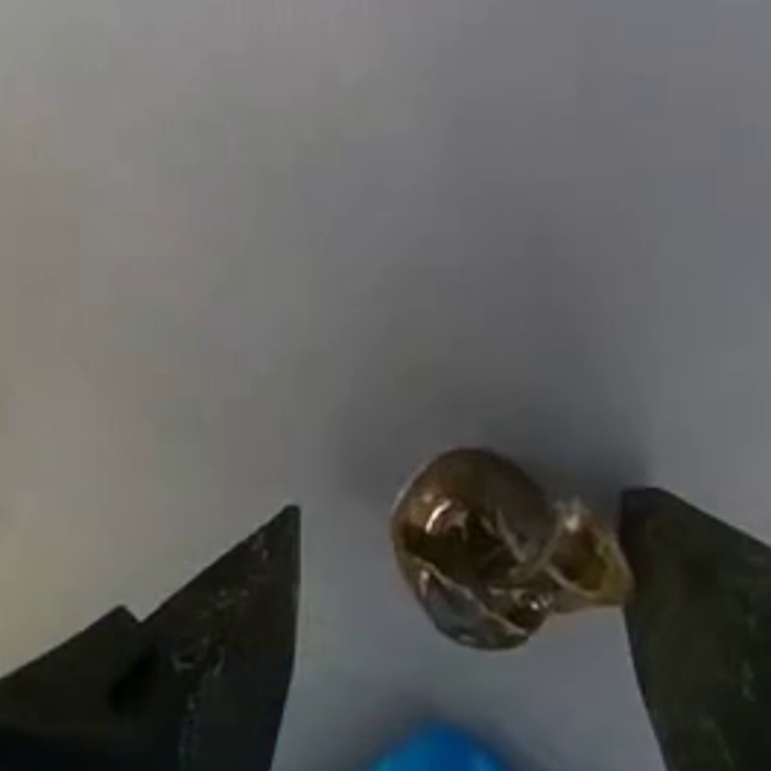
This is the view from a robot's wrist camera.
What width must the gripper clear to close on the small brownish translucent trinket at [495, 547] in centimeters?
2.3 cm
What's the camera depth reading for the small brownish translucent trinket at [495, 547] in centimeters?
10.8 cm
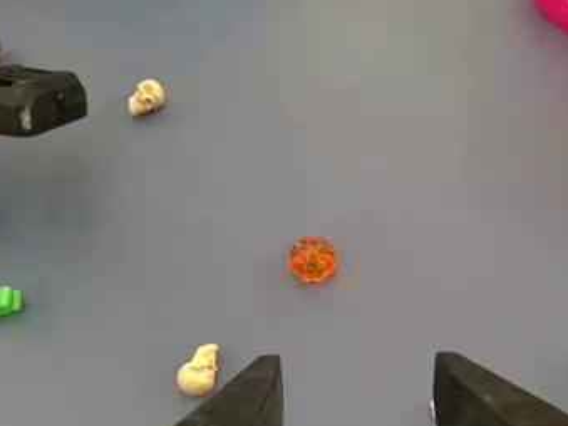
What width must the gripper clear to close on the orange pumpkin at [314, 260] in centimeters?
2.4 cm
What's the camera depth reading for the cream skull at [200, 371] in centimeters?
24.0 cm
